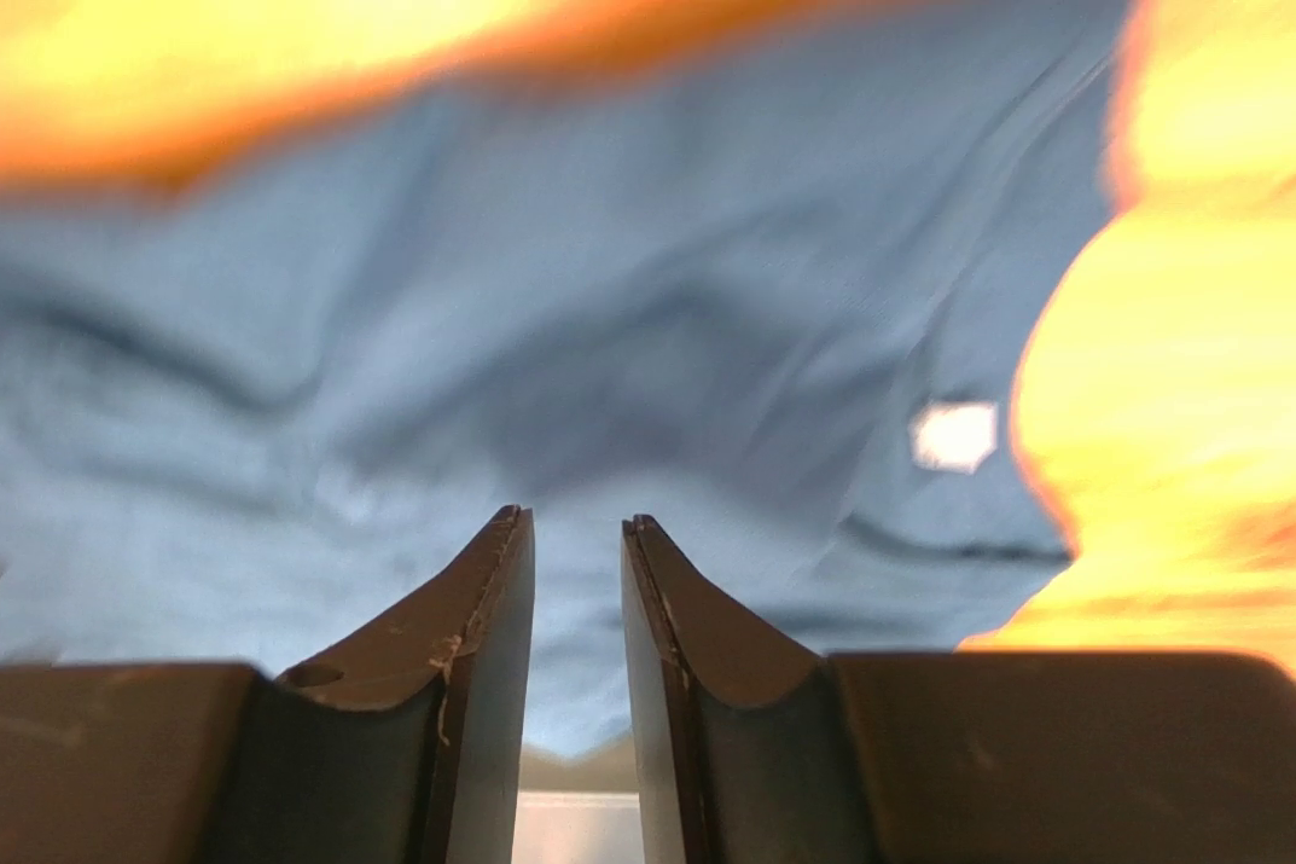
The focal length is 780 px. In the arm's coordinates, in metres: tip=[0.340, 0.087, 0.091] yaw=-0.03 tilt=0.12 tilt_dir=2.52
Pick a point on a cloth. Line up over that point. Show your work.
Cloth: pixel (604, 309)
Spot straight below the gripper: (604, 285)
Error right in the image ~ 0.000 m
Error up in the image ~ -0.008 m
Image right, in the arm's axes = (cos(yaw), sin(yaw)) = (cos(-0.03), sin(-0.03)) = (1.000, -0.030)
Image up, in the arm's axes = (-sin(yaw), cos(yaw)) = (0.030, 1.000)
Move = error right * image right + error up * image up = 0.000 * (1.000, -0.030) + (-0.008) * (0.030, 1.000) = (0.000, -0.008) m
New position = tip + move = (0.340, 0.087) + (0.000, -0.008) = (0.340, 0.079) m
Length of the move = sqrt(0.000**2 + (-0.008)**2) = 0.008 m
Lined up to begin with (within 0.02 m)? 0.008 < 0.02, so yes
